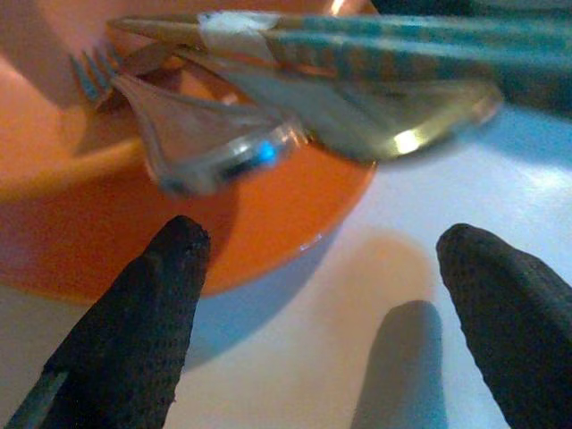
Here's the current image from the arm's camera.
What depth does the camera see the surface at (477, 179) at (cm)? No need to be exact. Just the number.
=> 14
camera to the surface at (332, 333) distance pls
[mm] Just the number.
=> 110
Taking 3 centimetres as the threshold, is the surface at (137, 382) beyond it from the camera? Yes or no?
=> yes
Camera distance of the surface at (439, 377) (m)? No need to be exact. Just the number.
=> 0.10
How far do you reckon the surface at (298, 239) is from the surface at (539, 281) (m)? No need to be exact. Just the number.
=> 0.06
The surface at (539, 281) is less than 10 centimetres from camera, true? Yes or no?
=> yes
